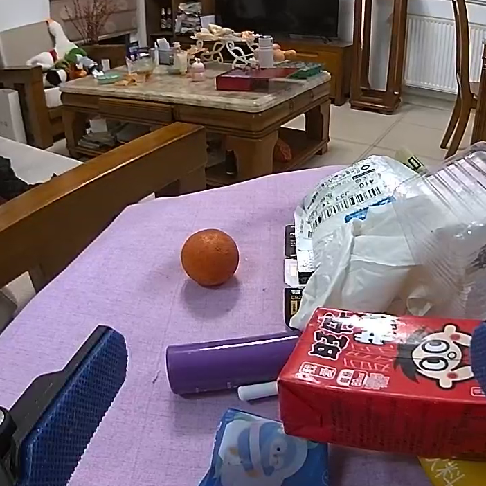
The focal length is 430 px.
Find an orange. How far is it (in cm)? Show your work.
Location: (208, 258)
Endpoints: (183, 271), (236, 244)
Apparent size = √((236 - 183)² + (271 - 244)²) = 59 px
Actual size ≈ 4.1 cm
Distance from the camera = focal length × actual size / apparent size = 430 × 4.1 / 59 = 29.9 cm
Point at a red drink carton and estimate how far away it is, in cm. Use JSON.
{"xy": [377, 387], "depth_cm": 13.3}
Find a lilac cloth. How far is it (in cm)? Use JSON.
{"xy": [113, 446], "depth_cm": 17.9}
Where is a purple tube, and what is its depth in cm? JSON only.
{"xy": [227, 365], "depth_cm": 21.3}
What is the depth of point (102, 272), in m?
0.30
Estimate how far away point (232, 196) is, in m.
0.41
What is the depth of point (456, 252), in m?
0.18
